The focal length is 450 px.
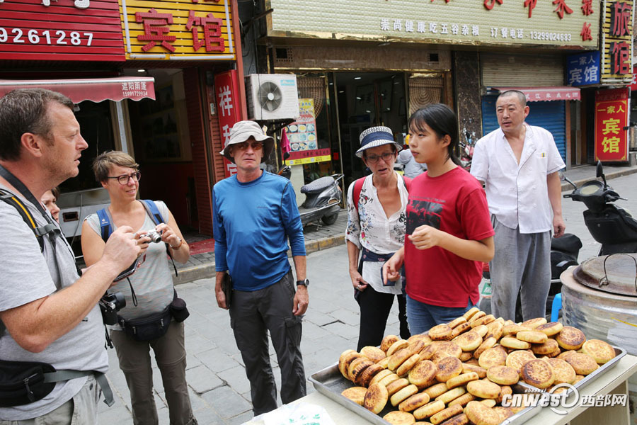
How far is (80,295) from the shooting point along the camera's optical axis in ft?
4.95

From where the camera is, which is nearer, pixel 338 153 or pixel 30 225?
pixel 30 225

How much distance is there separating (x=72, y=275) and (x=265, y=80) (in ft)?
21.5

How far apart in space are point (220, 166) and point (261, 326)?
5.57 meters

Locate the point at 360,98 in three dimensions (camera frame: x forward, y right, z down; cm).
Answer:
(1223, 115, -310)

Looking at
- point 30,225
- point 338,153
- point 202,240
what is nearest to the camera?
point 30,225

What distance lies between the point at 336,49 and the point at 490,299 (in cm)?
732

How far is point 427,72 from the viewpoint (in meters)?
11.5

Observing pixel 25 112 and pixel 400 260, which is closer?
pixel 25 112

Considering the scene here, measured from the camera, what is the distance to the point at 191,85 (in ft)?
27.6

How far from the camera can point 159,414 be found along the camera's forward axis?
328cm

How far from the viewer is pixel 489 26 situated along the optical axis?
11023mm

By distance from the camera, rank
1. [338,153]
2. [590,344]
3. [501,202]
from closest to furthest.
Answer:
[590,344]
[501,202]
[338,153]

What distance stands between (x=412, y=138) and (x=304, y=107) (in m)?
7.66

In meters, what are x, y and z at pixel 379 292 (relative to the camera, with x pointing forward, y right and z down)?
(2.93, 0.40, 0.52)

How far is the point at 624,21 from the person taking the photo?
1437 cm

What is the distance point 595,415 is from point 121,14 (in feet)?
23.8

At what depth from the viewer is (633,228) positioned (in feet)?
12.9

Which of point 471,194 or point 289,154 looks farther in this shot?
point 289,154

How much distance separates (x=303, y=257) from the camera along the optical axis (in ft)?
9.93

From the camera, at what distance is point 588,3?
513 inches

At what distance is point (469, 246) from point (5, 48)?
6.32m

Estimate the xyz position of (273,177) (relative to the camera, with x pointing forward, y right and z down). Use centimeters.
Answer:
(298, -30, -23)
